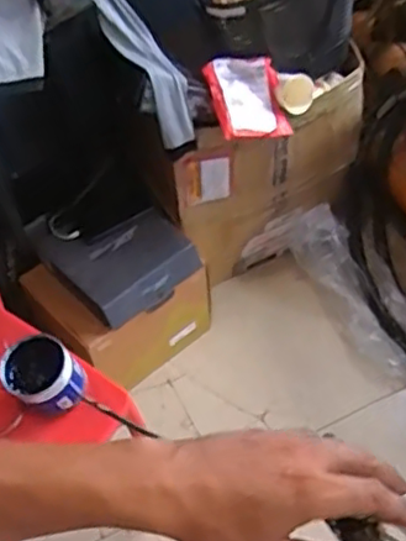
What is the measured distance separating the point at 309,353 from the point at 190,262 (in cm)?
41.7

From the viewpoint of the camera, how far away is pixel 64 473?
393 millimetres

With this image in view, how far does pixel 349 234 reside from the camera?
1772 millimetres

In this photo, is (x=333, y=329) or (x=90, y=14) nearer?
(x=90, y=14)

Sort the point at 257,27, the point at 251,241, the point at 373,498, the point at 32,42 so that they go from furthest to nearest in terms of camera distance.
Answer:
the point at 251,241 > the point at 257,27 > the point at 32,42 > the point at 373,498

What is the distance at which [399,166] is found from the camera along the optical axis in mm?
1713

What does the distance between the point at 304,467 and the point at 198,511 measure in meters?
0.064

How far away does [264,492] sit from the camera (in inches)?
15.00

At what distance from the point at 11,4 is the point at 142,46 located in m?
0.238

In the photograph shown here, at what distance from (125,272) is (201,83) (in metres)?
0.384

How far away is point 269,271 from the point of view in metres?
1.797

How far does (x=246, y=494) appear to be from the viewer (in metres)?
0.383

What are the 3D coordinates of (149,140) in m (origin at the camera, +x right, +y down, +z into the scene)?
(-0.116, -0.286, 1.674)

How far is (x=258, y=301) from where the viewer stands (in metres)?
1.773

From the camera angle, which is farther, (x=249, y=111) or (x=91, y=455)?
(x=249, y=111)

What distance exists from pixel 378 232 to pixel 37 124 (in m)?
0.831

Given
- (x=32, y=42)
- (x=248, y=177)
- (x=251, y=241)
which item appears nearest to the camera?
(x=32, y=42)

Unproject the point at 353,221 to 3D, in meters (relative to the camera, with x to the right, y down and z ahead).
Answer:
(0.383, -0.121, 1.842)

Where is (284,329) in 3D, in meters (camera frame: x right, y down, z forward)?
(0.198, 0.143, 1.740)

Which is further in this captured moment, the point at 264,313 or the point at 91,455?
the point at 264,313

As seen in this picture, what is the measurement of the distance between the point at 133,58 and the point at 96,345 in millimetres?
529

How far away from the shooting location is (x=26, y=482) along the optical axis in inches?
15.31

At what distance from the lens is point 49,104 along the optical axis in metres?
1.497
